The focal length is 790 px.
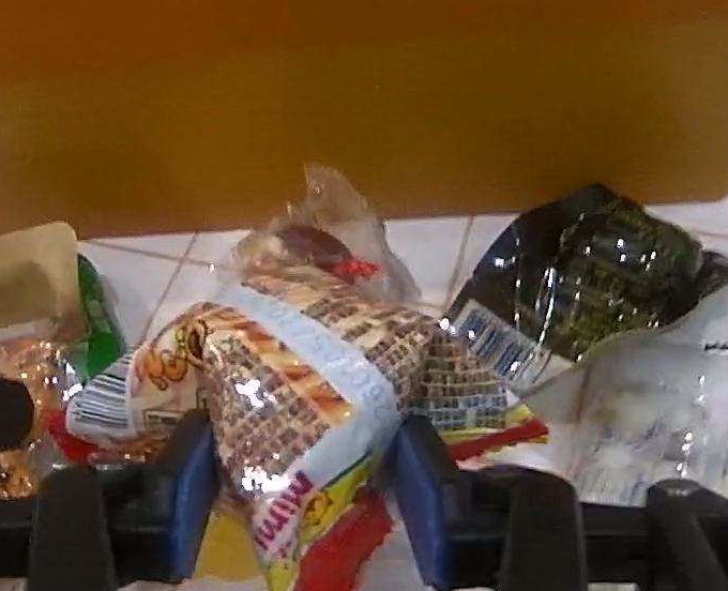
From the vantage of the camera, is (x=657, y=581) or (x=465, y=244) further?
(x=465, y=244)

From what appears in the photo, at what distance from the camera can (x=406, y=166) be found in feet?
0.845

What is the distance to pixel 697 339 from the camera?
23.6 centimetres

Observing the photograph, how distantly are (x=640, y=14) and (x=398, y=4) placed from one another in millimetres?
69

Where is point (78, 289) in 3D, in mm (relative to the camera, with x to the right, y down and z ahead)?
(-81, -1, 221)

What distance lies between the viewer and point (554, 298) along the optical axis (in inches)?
8.83

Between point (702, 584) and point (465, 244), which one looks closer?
point (702, 584)

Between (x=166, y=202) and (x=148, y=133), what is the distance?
3.2cm

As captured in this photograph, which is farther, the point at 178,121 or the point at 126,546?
the point at 178,121

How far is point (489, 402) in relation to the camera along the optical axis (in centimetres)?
14.8

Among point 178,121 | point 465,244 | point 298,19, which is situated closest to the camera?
point 298,19

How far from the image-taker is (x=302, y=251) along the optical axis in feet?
0.516

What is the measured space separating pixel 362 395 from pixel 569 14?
13.4 cm

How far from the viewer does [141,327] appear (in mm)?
265

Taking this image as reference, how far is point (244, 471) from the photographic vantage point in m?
0.124

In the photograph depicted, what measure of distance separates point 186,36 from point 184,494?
0.157 meters

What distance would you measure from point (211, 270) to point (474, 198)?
0.094 m

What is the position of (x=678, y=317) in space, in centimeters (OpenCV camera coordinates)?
(8.4, 0.7, 20.3)

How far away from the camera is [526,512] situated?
0.289 ft

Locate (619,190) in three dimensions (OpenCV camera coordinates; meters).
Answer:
(0.087, -0.035, 0.263)

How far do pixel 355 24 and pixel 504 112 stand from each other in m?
0.055

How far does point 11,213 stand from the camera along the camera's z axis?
28.1 cm

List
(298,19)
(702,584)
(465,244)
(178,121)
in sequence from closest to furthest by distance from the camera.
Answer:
(702,584) → (298,19) → (178,121) → (465,244)
